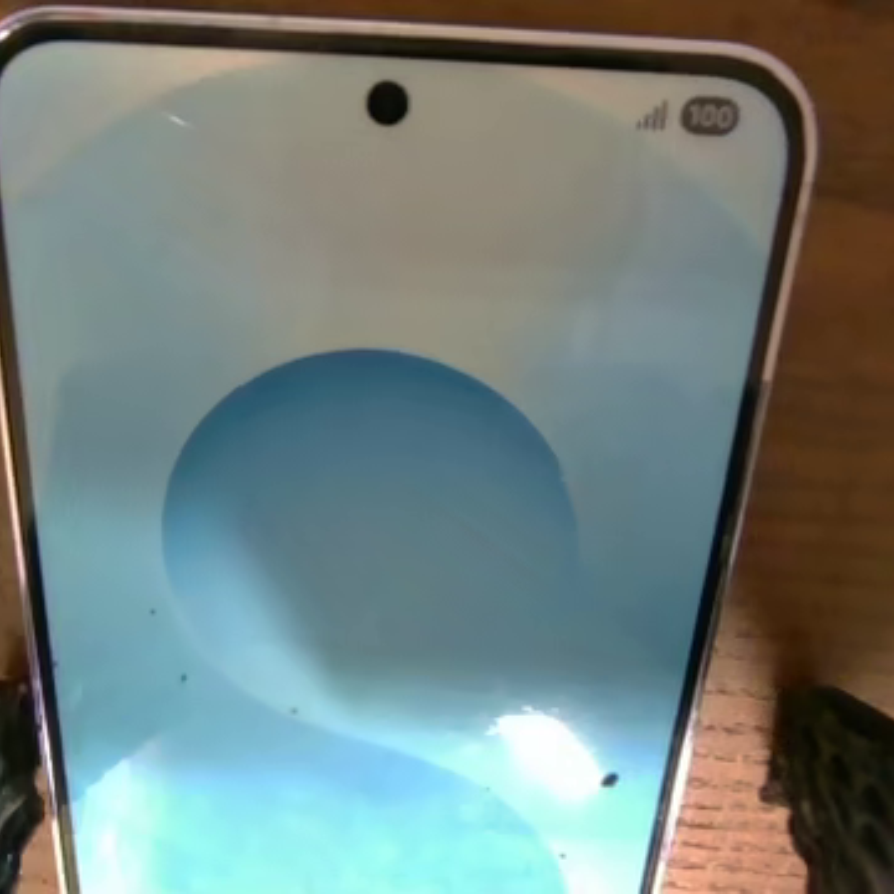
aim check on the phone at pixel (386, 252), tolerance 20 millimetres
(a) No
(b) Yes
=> a
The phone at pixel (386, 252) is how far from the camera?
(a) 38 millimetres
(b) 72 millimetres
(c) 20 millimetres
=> b
